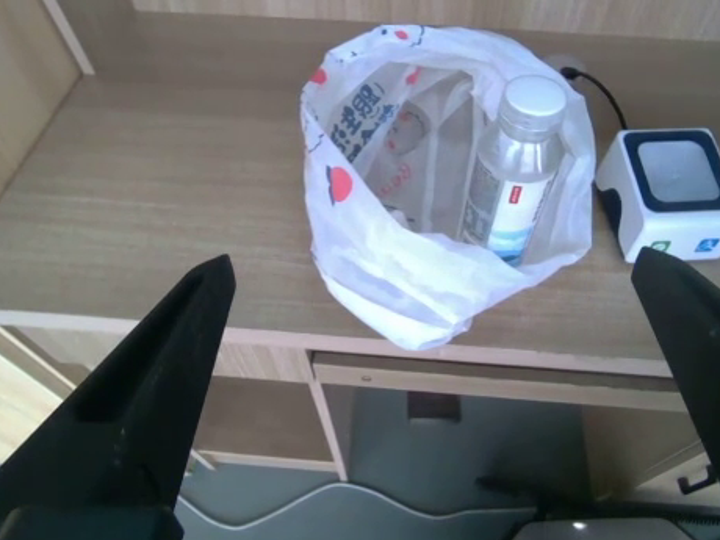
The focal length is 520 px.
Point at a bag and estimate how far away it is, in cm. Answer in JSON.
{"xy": [403, 91], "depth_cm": 54.0}
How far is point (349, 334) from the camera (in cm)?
43.2
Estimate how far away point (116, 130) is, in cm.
56.9
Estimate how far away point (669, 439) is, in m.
0.77
